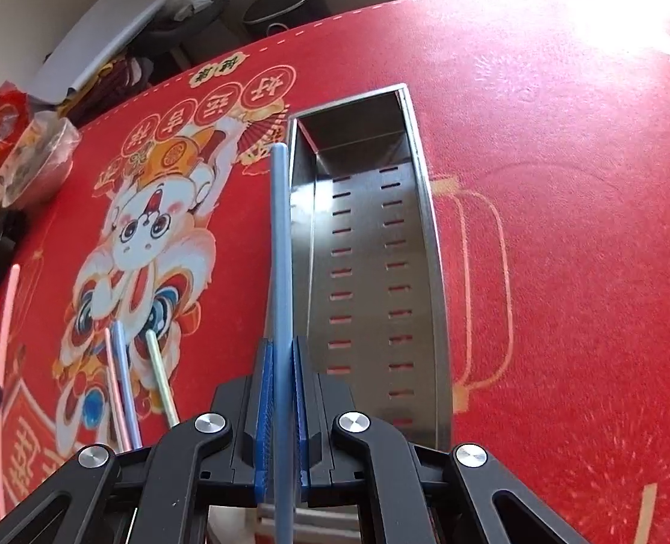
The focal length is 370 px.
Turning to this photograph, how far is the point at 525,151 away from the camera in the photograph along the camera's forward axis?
23.5 cm

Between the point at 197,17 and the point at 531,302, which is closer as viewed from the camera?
the point at 531,302

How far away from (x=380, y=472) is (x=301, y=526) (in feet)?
0.379

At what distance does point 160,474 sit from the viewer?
58 millimetres

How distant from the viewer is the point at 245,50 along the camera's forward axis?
0.463 meters

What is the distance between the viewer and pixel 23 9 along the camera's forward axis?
613mm

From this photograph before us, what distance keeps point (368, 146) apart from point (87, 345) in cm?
32.3

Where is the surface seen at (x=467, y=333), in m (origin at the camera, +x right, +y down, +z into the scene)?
(0.076, 0.034, 0.200)

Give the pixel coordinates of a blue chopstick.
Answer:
[279,237]

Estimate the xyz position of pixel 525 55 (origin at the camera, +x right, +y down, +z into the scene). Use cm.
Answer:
(18.9, -19.9, 27.5)

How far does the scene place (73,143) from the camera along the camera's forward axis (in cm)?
48.5

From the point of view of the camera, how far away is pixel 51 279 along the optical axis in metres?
0.390

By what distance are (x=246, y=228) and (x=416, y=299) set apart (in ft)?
0.500

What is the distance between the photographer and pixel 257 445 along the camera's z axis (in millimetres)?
73

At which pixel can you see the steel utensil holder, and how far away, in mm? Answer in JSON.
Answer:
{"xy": [378, 255], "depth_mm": 241}

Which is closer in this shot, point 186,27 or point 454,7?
point 454,7

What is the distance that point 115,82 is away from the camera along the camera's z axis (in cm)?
70.3

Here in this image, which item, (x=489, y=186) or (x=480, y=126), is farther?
(x=480, y=126)

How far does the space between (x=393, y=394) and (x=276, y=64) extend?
1.303ft
